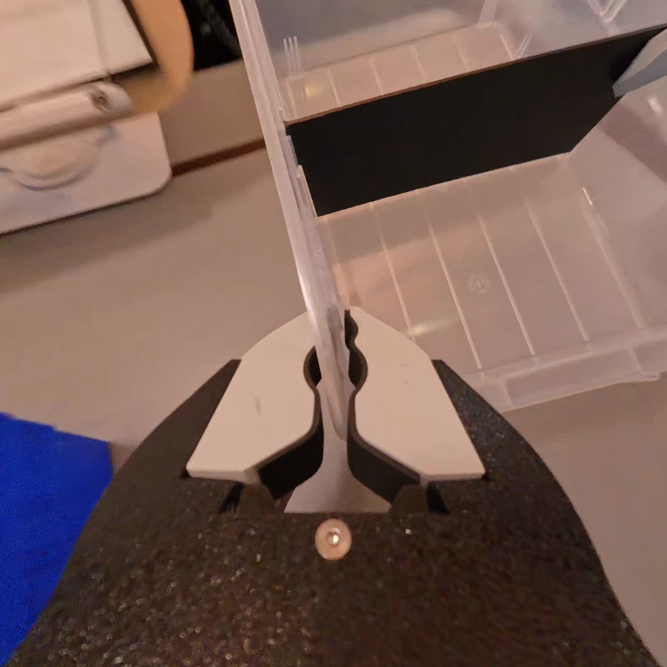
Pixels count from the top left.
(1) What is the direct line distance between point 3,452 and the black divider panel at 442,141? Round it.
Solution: ~27 cm
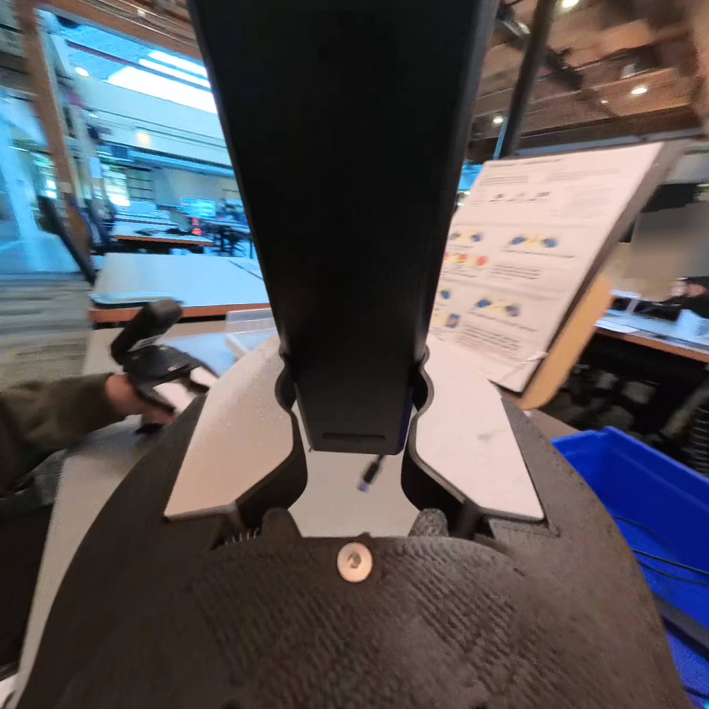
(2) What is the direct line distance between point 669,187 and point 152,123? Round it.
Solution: ~675 cm
